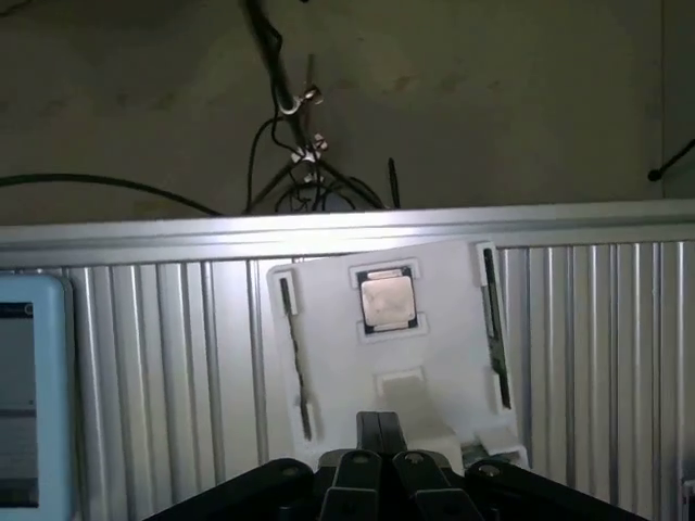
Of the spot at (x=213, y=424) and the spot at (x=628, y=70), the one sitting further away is the spot at (x=628, y=70).
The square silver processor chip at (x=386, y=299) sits 35.3 centimeters from the camera.
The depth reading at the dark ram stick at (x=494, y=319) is 35.5 centimeters.
